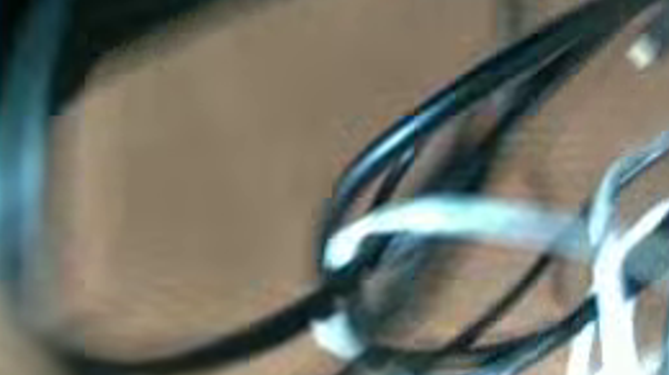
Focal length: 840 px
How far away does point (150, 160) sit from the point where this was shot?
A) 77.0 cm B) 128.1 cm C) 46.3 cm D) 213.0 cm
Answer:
C)
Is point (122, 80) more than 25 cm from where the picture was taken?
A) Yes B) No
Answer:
A)
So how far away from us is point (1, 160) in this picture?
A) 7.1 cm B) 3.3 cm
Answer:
A)
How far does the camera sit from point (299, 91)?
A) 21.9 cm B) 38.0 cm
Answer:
B)
